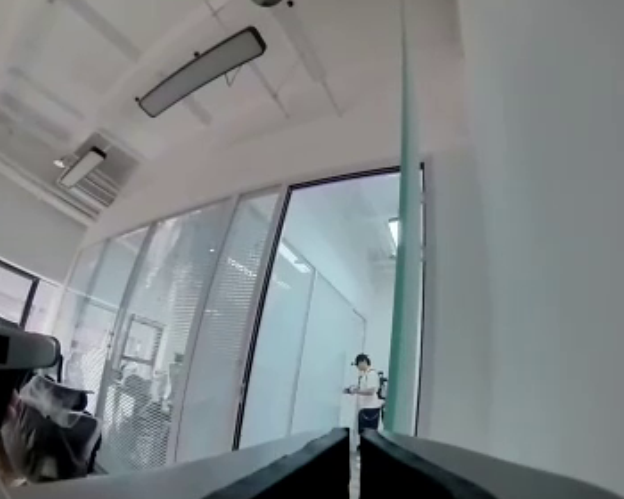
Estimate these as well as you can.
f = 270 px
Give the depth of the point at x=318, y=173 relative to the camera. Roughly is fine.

It's roughly 1.74 m from the lens.

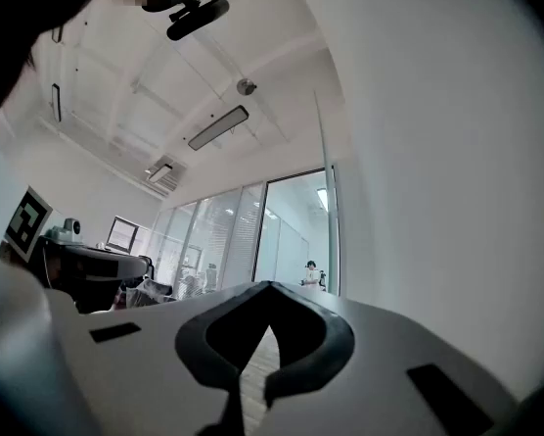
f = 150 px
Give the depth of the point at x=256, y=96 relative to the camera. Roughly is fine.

It's roughly 1.96 m from the lens.

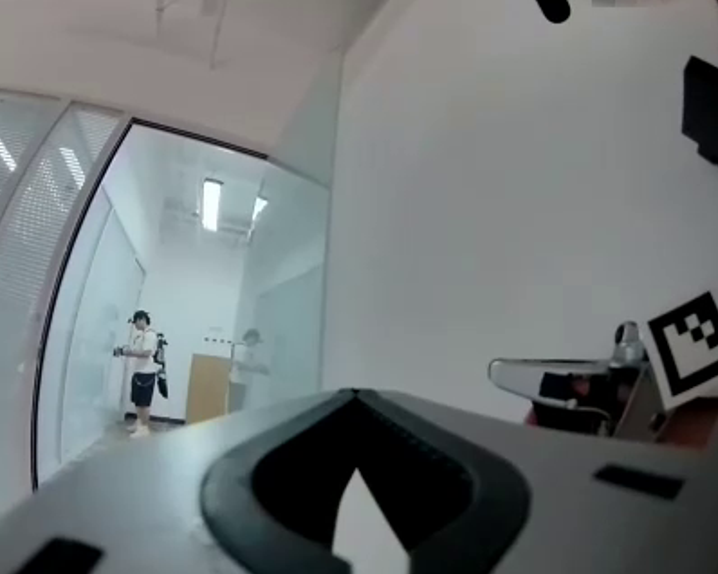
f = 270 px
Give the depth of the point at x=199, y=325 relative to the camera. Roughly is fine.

It's roughly 4.08 m from the lens.

